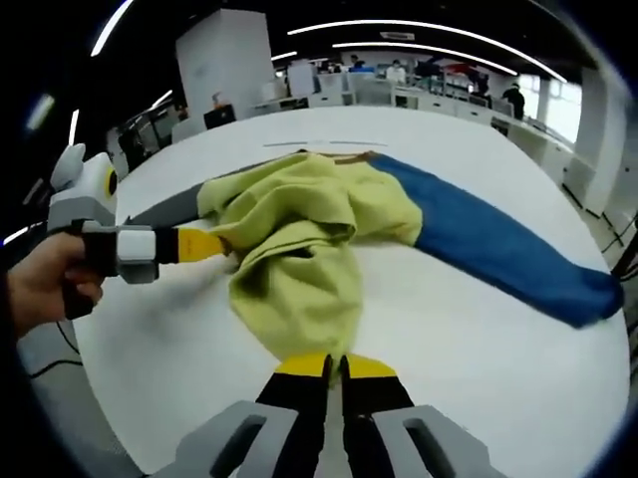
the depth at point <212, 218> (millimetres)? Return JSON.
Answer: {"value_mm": 237}
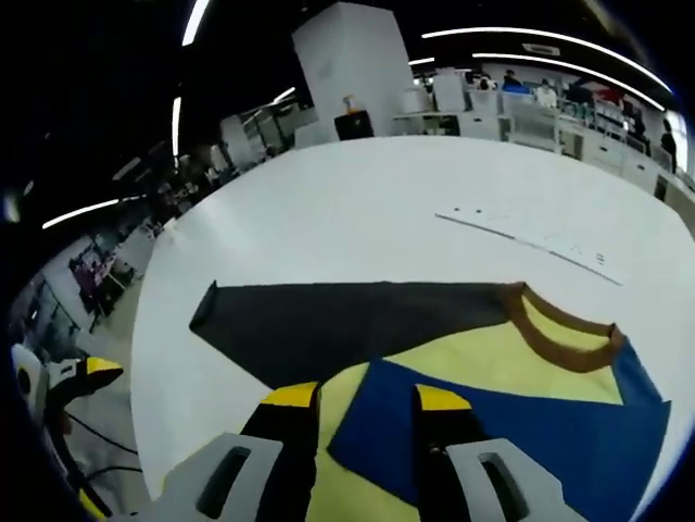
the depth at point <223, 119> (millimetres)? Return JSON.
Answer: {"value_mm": 3285}
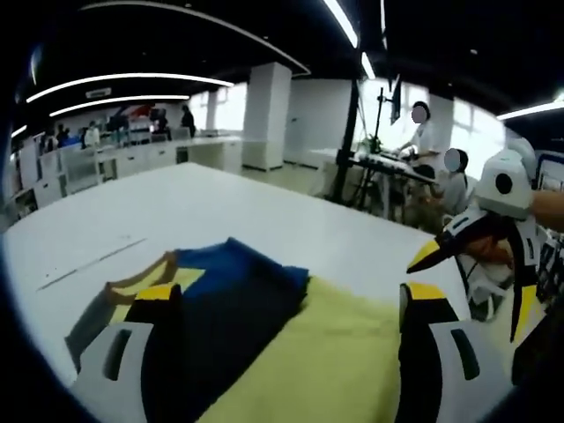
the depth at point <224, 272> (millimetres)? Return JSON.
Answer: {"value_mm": 239}
